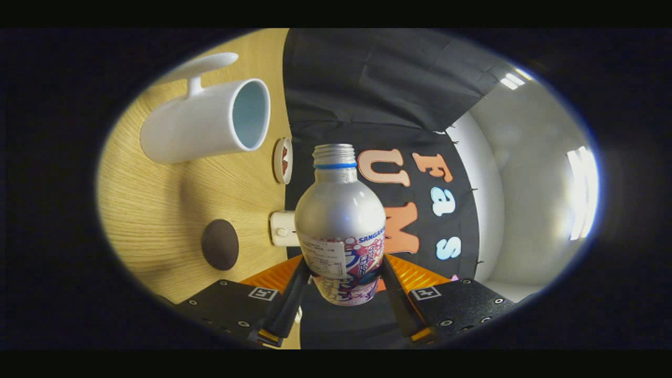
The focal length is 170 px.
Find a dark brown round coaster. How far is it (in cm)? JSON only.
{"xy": [218, 243], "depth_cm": 18.7}
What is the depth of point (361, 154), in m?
1.003
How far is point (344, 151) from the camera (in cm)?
10.4
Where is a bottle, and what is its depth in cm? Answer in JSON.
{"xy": [339, 213], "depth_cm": 9.9}
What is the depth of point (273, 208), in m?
0.552
